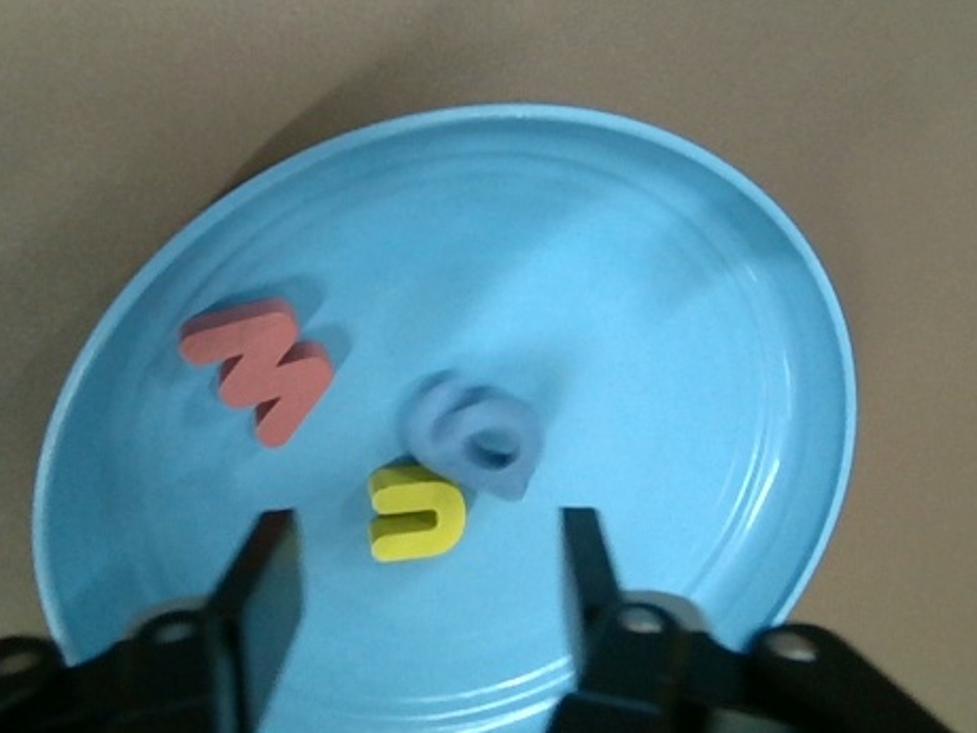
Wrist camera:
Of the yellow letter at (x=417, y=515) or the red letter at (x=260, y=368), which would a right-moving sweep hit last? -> the yellow letter
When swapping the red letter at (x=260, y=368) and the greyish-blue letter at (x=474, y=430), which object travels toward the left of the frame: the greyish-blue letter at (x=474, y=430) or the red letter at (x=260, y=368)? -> the greyish-blue letter
